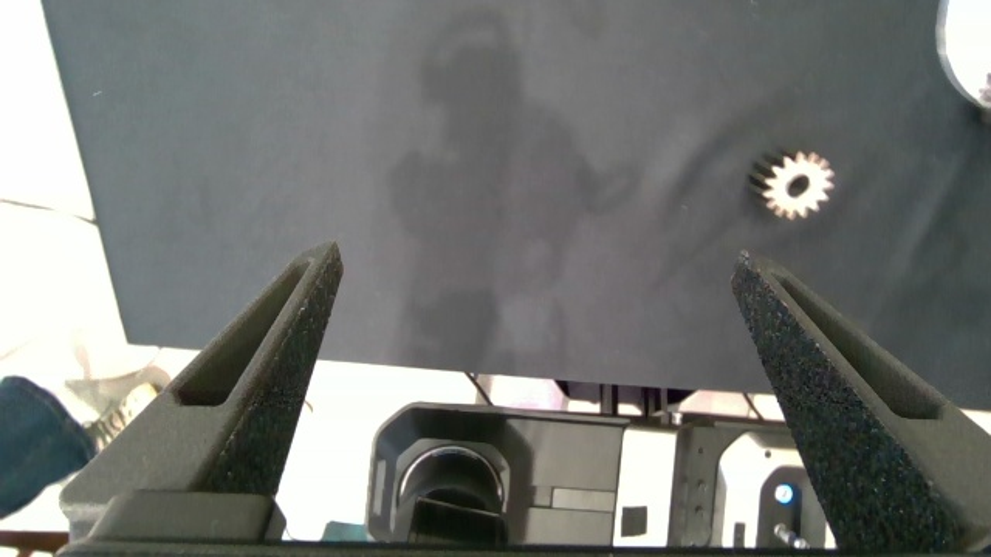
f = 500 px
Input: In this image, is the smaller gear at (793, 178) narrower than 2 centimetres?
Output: no
